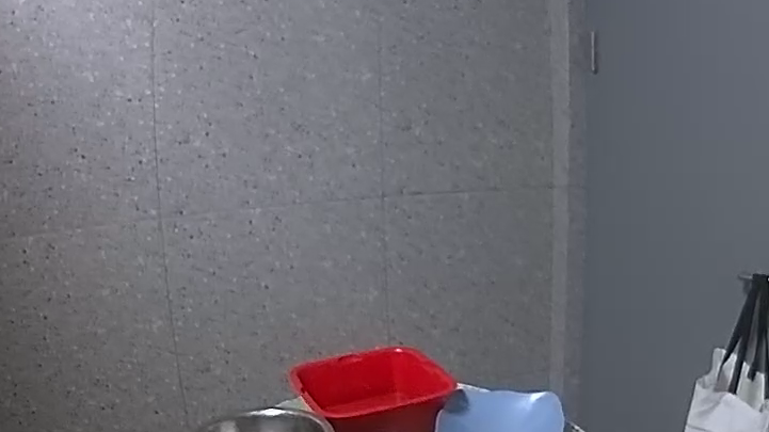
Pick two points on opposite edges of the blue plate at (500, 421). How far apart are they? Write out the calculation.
Actual size ≈ 20.0 cm
Edge pixels: (435, 423), (567, 423)
Size in pixels = 567 - 435 = 132 px
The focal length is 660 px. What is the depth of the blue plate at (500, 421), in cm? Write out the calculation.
Depth = focal length · actual size / size in pixels = 660 · 20.0 / 132 = 100.0 cm
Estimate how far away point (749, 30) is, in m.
1.434
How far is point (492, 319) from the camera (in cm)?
221.9
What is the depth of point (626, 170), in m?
1.883
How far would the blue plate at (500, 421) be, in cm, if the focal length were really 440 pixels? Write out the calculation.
Depth = focal length · actual size / size in pixels = 440 · 20.0 / 132 = 66.7 cm
